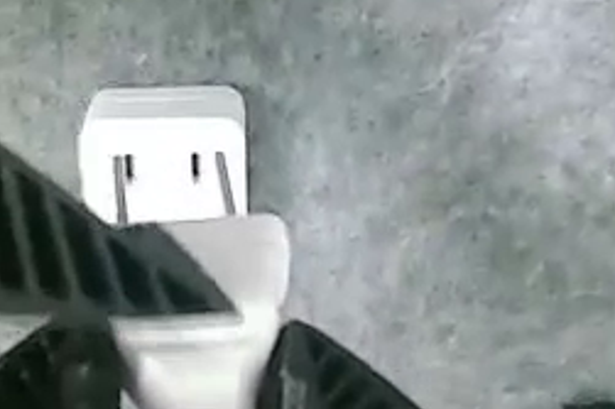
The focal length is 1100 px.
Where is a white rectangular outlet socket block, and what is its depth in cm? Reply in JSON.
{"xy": [162, 150], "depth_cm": 19.7}
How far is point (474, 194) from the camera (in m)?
0.224
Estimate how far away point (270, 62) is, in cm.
21.1
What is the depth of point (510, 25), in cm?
20.9
